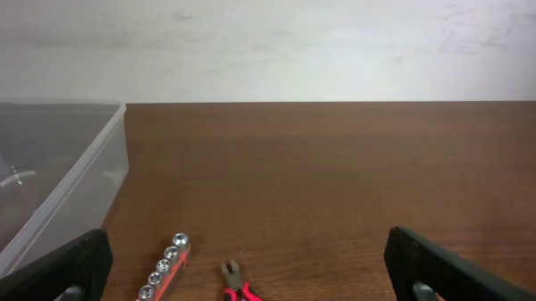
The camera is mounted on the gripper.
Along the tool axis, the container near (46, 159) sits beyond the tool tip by 28 centimeters.
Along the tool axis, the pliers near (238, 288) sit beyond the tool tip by 10 centimeters.
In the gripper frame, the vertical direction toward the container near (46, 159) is down.
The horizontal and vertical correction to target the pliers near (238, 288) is 1 centimeter left and 15 centimeters down.
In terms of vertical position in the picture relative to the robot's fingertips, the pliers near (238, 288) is further down.
